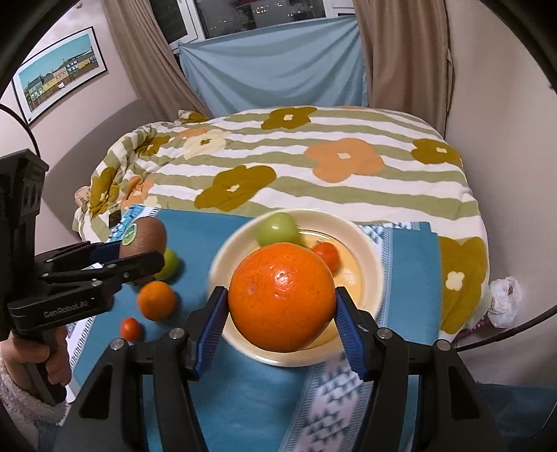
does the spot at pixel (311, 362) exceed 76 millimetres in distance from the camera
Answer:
Yes.
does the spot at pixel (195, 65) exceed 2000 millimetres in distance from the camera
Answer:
No.
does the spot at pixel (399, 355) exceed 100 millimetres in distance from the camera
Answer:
No.
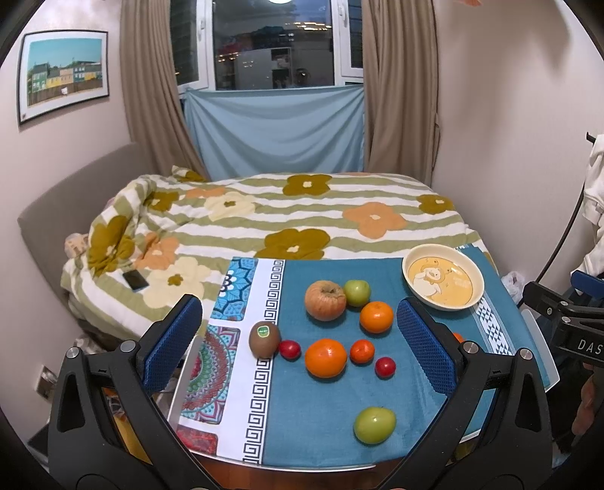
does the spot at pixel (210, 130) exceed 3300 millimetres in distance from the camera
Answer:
No.
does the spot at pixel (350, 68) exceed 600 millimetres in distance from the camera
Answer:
Yes.
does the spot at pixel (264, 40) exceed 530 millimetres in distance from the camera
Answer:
Yes.
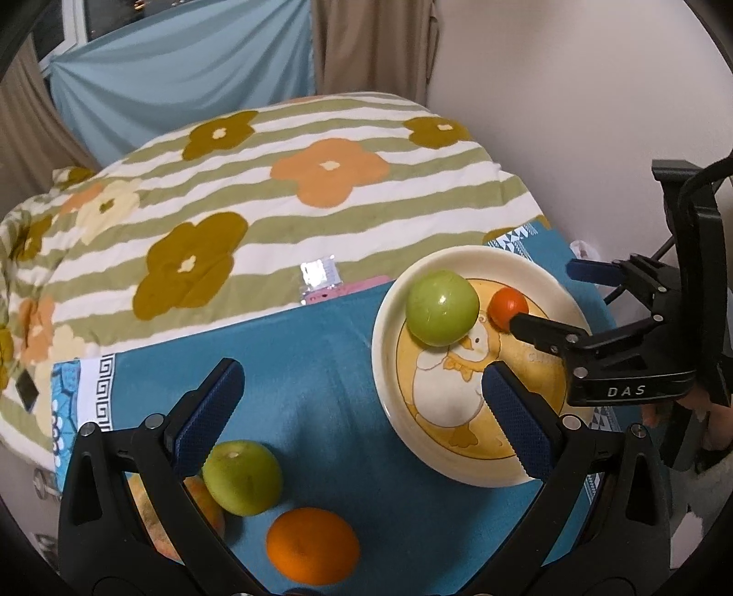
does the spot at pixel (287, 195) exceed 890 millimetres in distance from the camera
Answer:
No.
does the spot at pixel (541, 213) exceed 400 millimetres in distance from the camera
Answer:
Yes.
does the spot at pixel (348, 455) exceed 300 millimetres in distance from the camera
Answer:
No.
